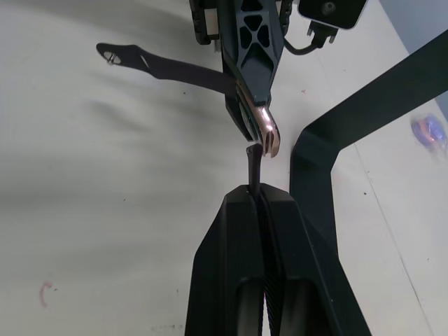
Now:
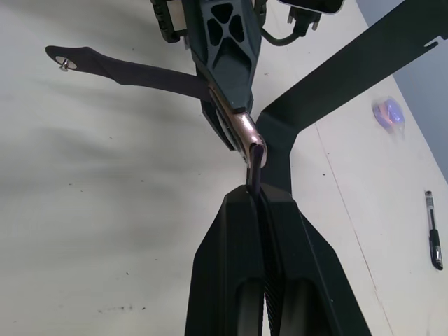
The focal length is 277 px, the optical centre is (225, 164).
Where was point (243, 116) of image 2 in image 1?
moved
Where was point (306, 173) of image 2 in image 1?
[347, 191]
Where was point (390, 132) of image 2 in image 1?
[431, 151]
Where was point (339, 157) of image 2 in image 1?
[379, 176]
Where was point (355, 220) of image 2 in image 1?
[401, 243]
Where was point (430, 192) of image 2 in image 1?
out of view
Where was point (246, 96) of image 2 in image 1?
moved
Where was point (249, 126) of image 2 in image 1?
moved
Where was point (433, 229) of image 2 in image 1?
out of view
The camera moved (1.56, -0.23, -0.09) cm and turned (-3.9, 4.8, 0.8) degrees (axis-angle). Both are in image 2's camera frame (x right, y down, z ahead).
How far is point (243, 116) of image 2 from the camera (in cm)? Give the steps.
In image 1: it moved, so can't triangulate
Depth ≈ 10.0 cm
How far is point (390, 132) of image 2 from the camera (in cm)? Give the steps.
In image 1: (431, 151)
Lens distortion: small
With the camera's turn undone = (431, 151) rotated by (3.9, -4.8, -0.8) degrees = (398, 131)
Parallax in x = 398 - 390 = 8 px, too small to triangulate
Depth ≈ 49.3 cm
